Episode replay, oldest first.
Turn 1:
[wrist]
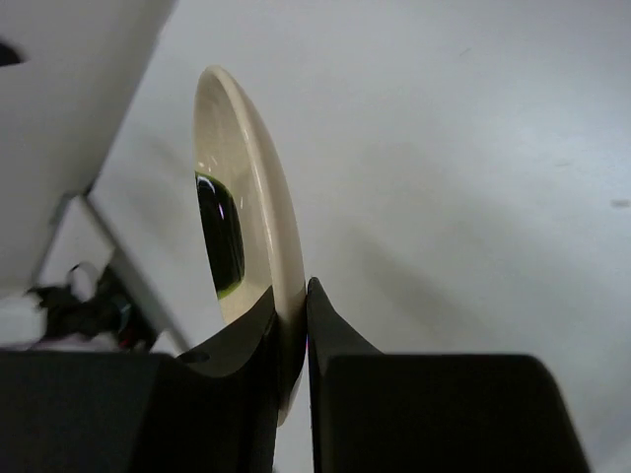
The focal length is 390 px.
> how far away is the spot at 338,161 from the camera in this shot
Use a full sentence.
The camera is separated from the spot at 338,161 by 471 mm.
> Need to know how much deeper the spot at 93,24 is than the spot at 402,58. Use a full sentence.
Depth-wise, the spot at 93,24 exceeds the spot at 402,58 by 232 mm.
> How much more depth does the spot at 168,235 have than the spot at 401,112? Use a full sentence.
The spot at 168,235 is farther from the camera than the spot at 401,112 by 207 mm.
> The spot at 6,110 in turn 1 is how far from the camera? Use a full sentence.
The spot at 6,110 in turn 1 lies at roughly 659 mm from the camera.
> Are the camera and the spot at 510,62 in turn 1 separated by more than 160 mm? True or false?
true
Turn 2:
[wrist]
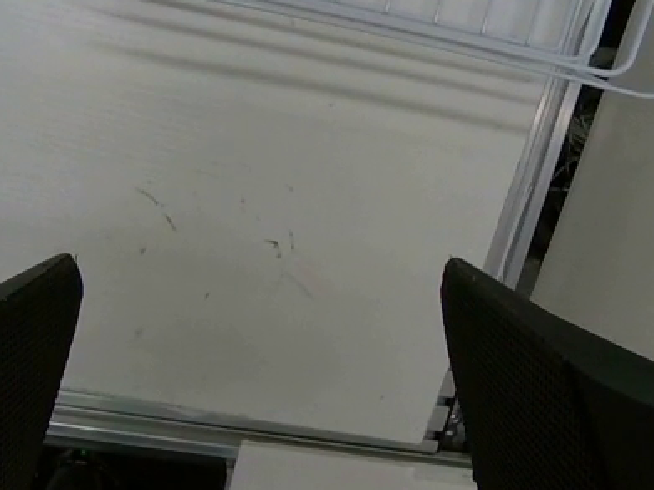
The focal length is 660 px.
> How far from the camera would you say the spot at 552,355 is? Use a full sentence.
The camera is separated from the spot at 552,355 by 92 mm.
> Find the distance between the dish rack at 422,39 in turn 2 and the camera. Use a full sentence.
The dish rack at 422,39 in turn 2 sits 401 mm from the camera.
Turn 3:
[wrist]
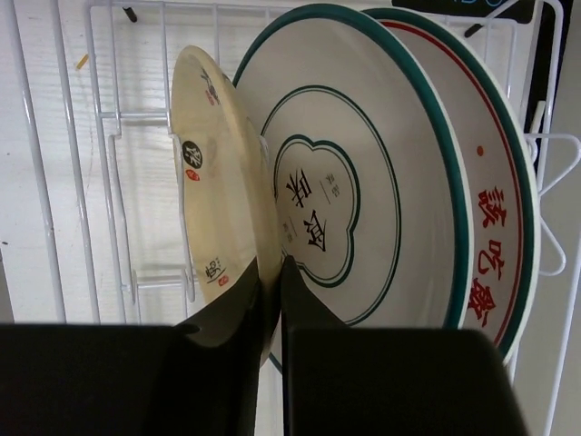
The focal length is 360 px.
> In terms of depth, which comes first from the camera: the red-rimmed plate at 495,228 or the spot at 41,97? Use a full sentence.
Looking at the red-rimmed plate at 495,228 and the spot at 41,97, the camera sits closer to the red-rimmed plate at 495,228.
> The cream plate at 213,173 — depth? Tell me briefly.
The depth of the cream plate at 213,173 is 206 mm.
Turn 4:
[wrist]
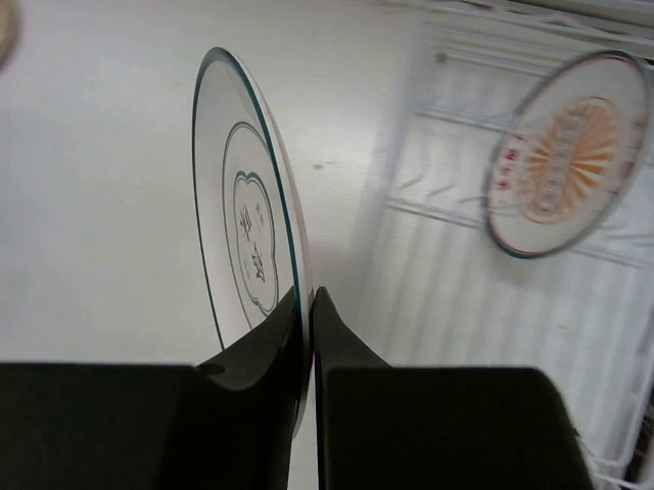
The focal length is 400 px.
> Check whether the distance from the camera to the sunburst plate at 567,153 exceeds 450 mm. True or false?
false
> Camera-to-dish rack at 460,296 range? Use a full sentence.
The distance from the camera to the dish rack at 460,296 is 441 mm.
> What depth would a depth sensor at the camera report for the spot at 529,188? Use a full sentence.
The spot at 529,188 lies at roughly 346 mm from the camera.
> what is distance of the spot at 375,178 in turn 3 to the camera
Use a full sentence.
The spot at 375,178 in turn 3 lies at roughly 135 mm from the camera.
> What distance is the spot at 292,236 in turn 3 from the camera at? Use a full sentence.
Measured from the camera, the spot at 292,236 in turn 3 is 191 mm away.
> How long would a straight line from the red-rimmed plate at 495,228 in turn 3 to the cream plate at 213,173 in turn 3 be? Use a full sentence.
As the crow flies, the red-rimmed plate at 495,228 in turn 3 to the cream plate at 213,173 in turn 3 is 148 mm.
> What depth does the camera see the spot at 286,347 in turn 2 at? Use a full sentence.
From where the picture was taken, the spot at 286,347 in turn 2 is about 453 mm away.
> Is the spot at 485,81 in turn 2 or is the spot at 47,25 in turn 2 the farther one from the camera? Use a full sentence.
Of the spot at 485,81 in turn 2 and the spot at 47,25 in turn 2, the more remote from the camera is the spot at 485,81 in turn 2.
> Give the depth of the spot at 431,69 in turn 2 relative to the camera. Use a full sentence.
The scene depth at the spot at 431,69 in turn 2 is 409 mm.
